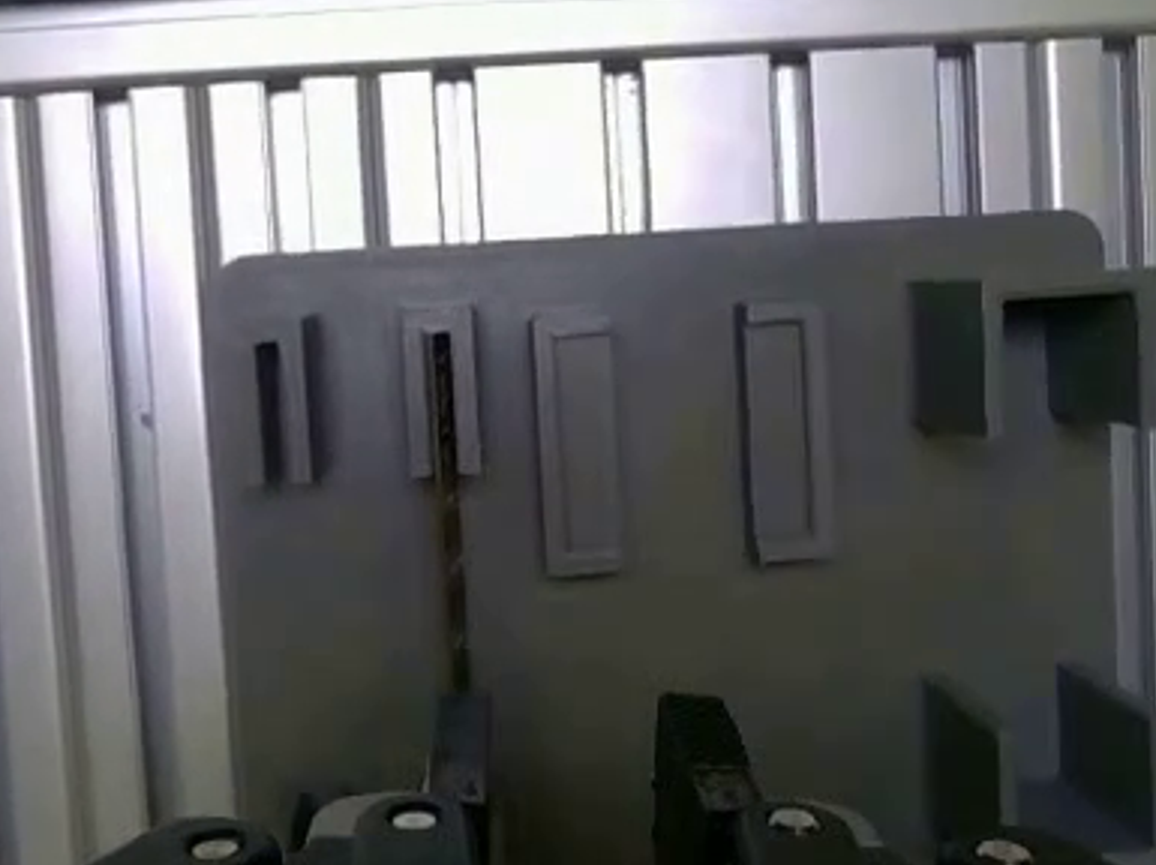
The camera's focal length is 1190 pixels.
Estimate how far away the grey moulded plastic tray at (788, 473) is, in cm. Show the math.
Real span ≈ 20.6 cm
Edge pixels: (230, 665), (1111, 612)
Span in pixels = √((1111 - 230)² + (665 - 612)²) = 883 px
Distance from the camera = focal length · real span / span in pixels = 1190 · 20.6 / 883 = 27.8 cm
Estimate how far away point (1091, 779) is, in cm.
26.5
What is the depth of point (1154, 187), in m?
0.280
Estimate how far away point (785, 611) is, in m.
0.274
